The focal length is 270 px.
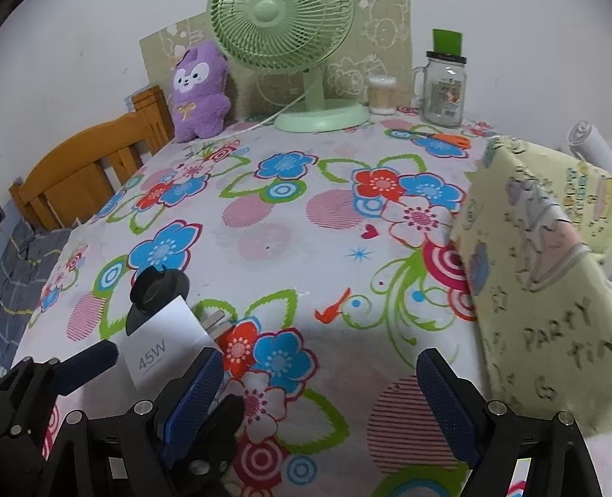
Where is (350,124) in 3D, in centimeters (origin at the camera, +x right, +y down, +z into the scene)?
(7.1, -20.9, 41.6)

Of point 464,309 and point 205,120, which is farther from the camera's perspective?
point 205,120

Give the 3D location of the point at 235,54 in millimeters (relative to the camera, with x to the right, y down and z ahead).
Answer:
(-111, -303, 331)

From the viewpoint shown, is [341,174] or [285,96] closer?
[341,174]

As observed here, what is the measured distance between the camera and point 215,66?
0.428 meters

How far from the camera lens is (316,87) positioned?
41.6 centimetres

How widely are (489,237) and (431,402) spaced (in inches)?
3.76

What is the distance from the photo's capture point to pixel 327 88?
1.681 feet

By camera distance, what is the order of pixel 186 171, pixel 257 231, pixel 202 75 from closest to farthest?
pixel 257 231, pixel 186 171, pixel 202 75

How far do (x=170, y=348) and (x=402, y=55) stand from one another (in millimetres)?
621

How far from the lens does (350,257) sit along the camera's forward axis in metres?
0.200

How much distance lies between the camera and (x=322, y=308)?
170 mm

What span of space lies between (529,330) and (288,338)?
0.432 feet

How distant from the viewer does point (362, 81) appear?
493 mm

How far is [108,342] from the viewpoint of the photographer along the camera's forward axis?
0.136 meters

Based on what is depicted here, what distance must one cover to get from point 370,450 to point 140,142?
78.5 cm

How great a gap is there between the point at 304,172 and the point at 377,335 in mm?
214

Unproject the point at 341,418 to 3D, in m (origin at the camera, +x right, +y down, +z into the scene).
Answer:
(0.018, 0.086, 0.119)

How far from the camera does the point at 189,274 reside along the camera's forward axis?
0.211 meters

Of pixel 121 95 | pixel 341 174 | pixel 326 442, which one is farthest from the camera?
pixel 121 95

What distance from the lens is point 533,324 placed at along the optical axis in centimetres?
7.7

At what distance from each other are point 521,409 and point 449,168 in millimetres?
287

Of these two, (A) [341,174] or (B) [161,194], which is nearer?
(A) [341,174]
